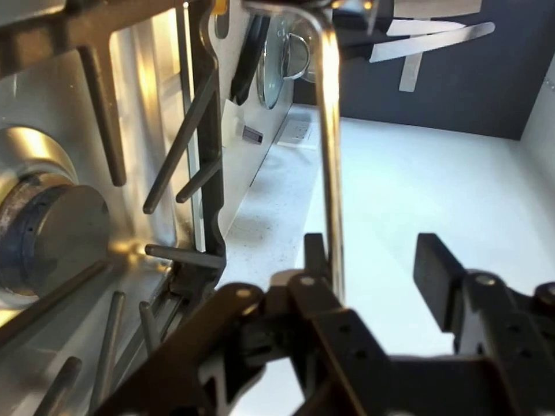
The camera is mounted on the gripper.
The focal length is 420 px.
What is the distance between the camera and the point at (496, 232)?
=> That's 659 millimetres.
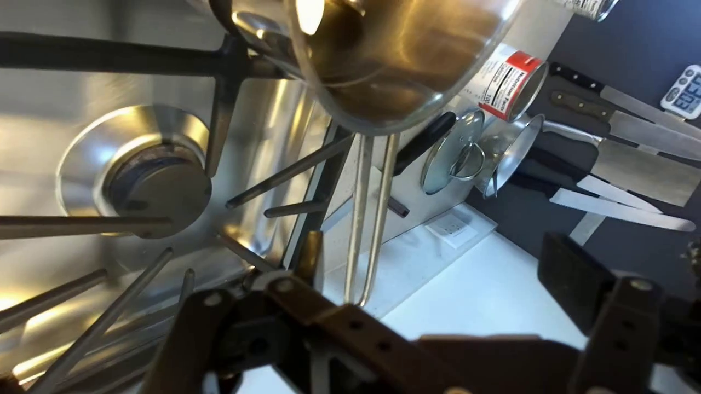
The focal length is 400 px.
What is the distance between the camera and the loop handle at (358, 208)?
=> That's 218 millimetres.
